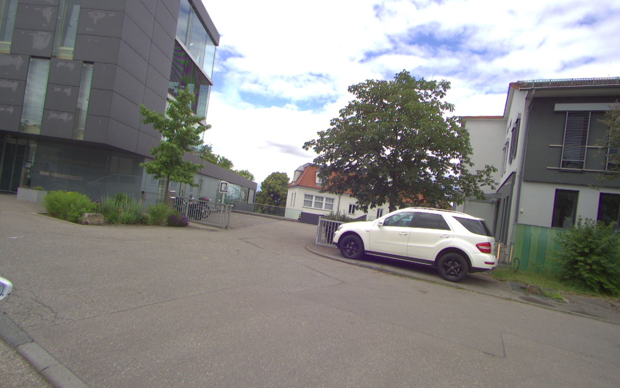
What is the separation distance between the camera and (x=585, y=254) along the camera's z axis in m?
9.69

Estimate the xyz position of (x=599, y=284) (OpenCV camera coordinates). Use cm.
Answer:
(833, 226, 921)

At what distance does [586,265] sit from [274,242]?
9.92 m

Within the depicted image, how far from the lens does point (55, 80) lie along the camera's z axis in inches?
529

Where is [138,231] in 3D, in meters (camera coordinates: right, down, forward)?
(-5.26, 0.84, 9.68)

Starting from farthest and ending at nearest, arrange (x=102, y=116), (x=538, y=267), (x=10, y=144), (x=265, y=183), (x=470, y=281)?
(x=265, y=183), (x=10, y=144), (x=102, y=116), (x=538, y=267), (x=470, y=281)

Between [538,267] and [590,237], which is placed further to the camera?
[538,267]

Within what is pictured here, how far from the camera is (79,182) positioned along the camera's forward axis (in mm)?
16591

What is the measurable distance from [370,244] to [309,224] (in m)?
19.3

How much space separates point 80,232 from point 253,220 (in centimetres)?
1663

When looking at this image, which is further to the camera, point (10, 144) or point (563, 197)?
point (10, 144)

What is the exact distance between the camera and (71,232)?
7854 millimetres

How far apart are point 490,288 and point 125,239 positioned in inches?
373

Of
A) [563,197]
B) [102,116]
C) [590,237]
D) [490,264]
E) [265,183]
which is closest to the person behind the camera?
[490,264]

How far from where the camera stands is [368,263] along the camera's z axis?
949 centimetres

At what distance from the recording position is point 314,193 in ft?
131

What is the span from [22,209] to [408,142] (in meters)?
13.7

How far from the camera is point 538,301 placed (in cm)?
758

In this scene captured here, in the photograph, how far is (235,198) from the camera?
122 ft

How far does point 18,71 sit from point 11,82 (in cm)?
52

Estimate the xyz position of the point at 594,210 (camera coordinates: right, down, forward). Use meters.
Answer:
(11.74, 0.29, 13.22)

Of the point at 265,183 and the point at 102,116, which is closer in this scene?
the point at 102,116

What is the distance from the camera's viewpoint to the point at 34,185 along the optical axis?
1657cm
